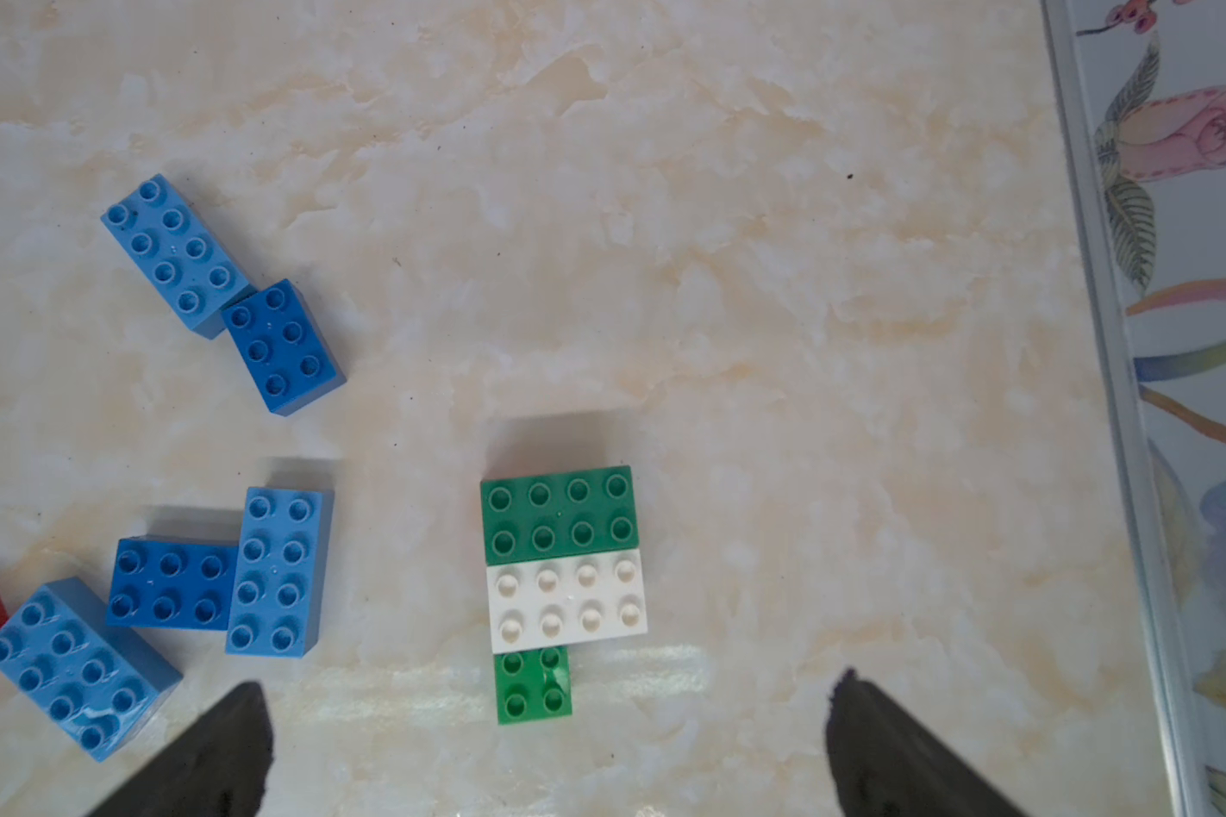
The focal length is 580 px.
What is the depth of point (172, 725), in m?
0.25
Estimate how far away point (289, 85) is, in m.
0.30
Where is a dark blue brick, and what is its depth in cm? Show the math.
Location: (282, 348)
Edges: (253, 295), (310, 401)
Span in the image = √((310 - 253)² + (401 - 295)²) = 120 px
Physical span ≈ 5.2 cm
Depth = focal length · physical span / span in the image = 580 · 5.2 / 120 = 25.1 cm
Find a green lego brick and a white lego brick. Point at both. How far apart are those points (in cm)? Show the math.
Green lego brick: at (564, 514), depth ≈ 24.2 cm
White lego brick: at (569, 600), depth ≈ 23.7 cm
Difference across the image ≈ 3.2 cm
Depth difference = 24.2 - 23.7 = 0.5 cm
Distance = √(difference across the image² + depth difference²) = √(3.2² + 0.5²) = 3.2 cm
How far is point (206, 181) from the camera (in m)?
0.29
